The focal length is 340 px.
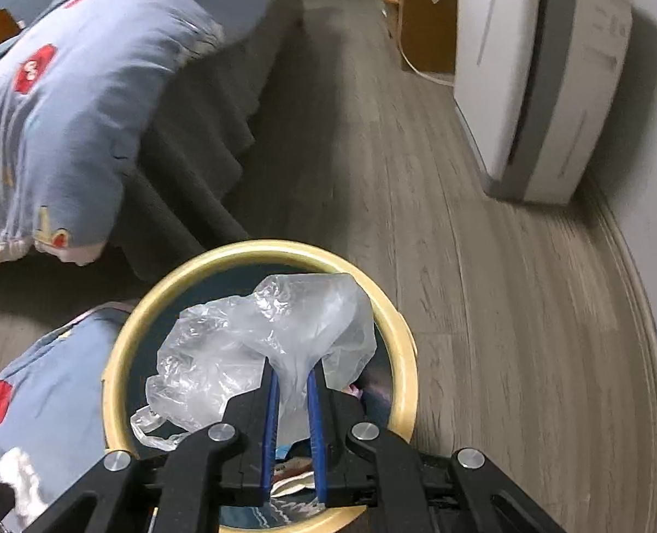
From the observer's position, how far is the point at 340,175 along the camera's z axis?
74.2cm

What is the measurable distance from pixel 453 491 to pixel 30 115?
43.8 centimetres

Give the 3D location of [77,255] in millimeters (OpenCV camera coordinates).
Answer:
(-222, -14, 240)

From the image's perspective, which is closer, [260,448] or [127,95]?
[260,448]

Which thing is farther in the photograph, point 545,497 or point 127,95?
point 545,497

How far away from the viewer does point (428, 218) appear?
651 millimetres

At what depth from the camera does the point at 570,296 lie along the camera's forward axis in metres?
0.524

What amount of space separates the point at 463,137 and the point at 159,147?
747 mm

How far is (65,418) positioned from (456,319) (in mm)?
565

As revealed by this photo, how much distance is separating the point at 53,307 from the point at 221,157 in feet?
1.872

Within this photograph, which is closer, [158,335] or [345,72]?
[158,335]

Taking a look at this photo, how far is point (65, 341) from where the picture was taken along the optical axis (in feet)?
0.952

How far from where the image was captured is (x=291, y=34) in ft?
4.706

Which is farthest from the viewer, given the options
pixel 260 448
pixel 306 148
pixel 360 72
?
pixel 360 72

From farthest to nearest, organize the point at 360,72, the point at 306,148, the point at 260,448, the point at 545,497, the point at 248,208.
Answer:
the point at 360,72, the point at 306,148, the point at 248,208, the point at 545,497, the point at 260,448

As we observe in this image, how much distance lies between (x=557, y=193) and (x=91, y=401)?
2.923 feet

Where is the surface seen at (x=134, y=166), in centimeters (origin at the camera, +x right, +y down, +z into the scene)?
(-18.1, -9.9, 27.2)

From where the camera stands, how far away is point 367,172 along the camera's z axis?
73.9 cm

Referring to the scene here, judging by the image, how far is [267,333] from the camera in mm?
109

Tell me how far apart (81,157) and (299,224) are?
475mm

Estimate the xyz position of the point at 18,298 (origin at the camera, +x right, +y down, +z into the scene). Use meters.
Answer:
(-0.856, 0.073, 0.637)

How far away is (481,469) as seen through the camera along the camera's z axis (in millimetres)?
62

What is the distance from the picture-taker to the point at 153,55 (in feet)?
0.777
